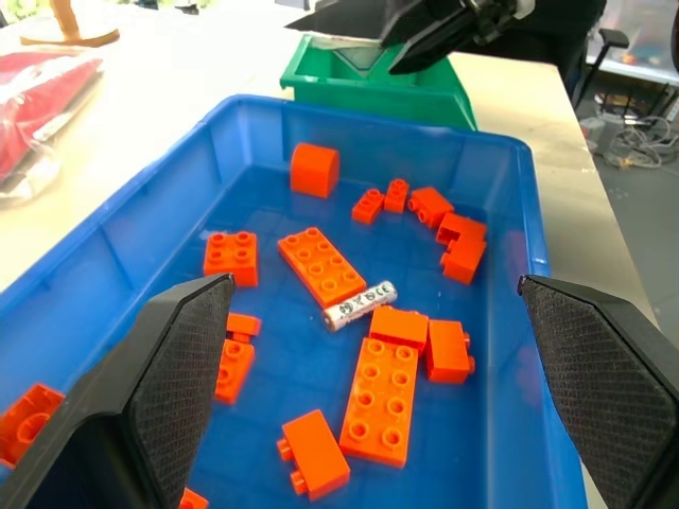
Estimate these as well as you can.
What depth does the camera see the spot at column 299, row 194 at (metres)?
Close to 0.332 m.
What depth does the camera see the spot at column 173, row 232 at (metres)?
Close to 0.273 m.
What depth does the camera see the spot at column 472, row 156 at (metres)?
Close to 0.313 m.
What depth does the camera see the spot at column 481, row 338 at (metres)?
Close to 0.239 m.
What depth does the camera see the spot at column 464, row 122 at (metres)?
Close to 0.333 m.
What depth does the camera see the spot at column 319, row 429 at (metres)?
Close to 0.182 m.
